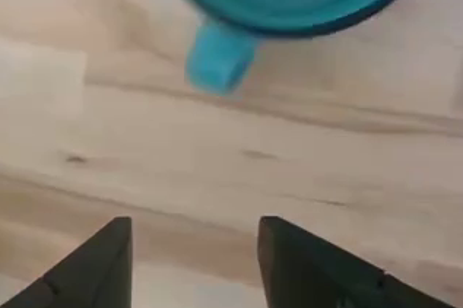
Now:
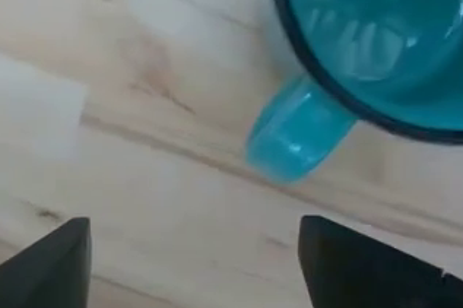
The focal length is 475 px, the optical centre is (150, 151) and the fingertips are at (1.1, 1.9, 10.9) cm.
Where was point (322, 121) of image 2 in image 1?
[230, 46]
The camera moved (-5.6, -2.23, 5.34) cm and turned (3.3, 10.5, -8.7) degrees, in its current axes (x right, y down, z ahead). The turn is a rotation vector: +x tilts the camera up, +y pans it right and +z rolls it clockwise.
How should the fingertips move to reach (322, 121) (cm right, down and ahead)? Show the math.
Same point in image 1: (230, 46)
Lens distortion: small
Without the rotation = (230, 46) rotated by (-3.3, -10.5, 8.7) degrees = (155, 82)
Shift in x = 155 - 322 = -167 px
Pixels from centre = 155 - 150 = 5 px
Depth = (focal length * move right - pixels from centre * move ahead) / shift = (475 * (-5.6) - 5 * 5.34) / (-167) = (-2660 - 26.7) / (-167) = -2686.7 / (-167) = 16.1 cm
Right of the camera = (x - centre x) * depth / focal length = (322 - 150) * 16.1 / 475 = 5.8 cm
Down from the camera = (y - centre y) * depth / focal length = (121 - 151) * 16.1 / 475 = -1.0 cm
From the fingertips = (right, down, depth) - fingertips = (5.8, -1.0, 16.1) - (1.1, 1.9, 10.9) = (4.7, -2.9, 5.2) cm
Between the fingers? no
